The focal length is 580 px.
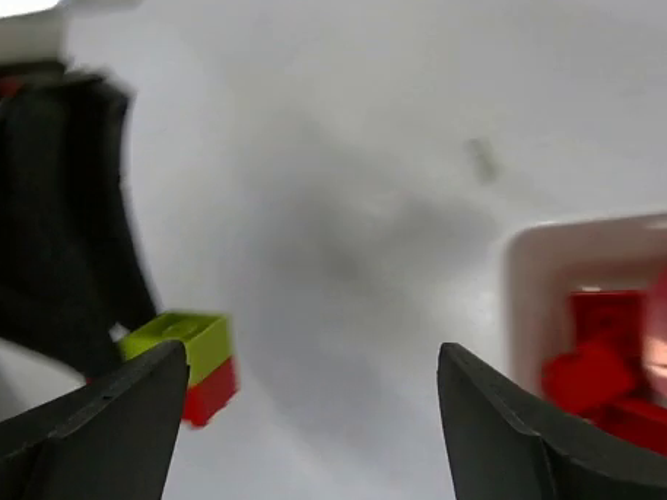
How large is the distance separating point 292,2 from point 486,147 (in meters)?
0.20

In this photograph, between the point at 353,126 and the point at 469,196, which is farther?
the point at 353,126

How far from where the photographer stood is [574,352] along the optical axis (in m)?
0.25

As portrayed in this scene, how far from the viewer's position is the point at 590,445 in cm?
7.9

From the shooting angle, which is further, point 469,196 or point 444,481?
point 469,196

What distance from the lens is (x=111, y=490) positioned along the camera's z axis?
0.10m

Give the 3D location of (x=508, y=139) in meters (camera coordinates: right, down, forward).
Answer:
(0.101, -0.064, 0.334)

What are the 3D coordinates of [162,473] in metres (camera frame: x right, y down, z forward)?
(-0.039, 0.051, 0.127)

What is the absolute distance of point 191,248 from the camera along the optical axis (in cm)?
44.2

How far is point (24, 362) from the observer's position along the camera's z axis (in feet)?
1.70

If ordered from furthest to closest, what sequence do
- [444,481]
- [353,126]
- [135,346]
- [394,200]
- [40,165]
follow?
[353,126] > [394,200] > [444,481] > [135,346] > [40,165]

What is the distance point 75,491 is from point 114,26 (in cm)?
55.9

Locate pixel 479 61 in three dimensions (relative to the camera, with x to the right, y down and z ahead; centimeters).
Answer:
(8.9, -11.4, 35.3)

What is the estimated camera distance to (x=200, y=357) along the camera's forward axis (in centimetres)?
23.3

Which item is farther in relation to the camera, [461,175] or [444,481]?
[461,175]

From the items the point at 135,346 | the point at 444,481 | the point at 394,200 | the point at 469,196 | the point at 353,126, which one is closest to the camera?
the point at 135,346

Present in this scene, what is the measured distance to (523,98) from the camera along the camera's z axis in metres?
0.34

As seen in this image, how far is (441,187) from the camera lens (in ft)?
1.14

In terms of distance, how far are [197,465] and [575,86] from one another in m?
0.34

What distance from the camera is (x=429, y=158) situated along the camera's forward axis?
1.168 ft

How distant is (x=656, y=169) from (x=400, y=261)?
0.474ft

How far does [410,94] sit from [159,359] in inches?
11.39
